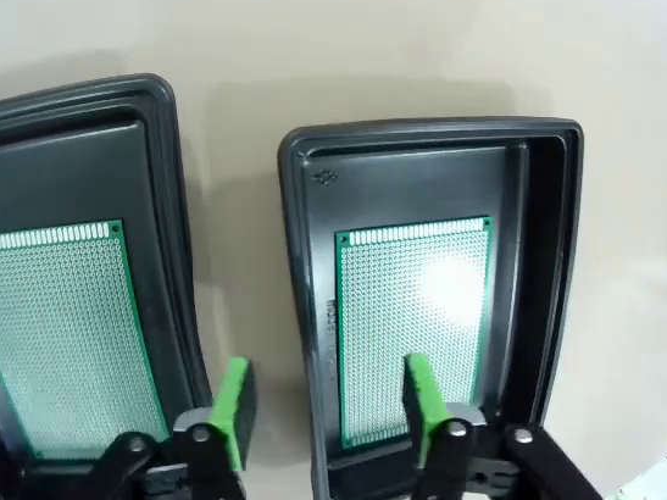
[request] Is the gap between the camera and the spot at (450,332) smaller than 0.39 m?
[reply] Yes
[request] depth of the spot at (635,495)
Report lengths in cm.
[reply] I'd say 56.4 cm.
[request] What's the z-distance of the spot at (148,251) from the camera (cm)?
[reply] Somewhere near 16.3 cm.
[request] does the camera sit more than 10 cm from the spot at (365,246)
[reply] Yes
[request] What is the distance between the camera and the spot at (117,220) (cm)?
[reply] 15.6 cm, roughly.
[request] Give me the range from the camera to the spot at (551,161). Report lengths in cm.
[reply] Maybe 18.1 cm.
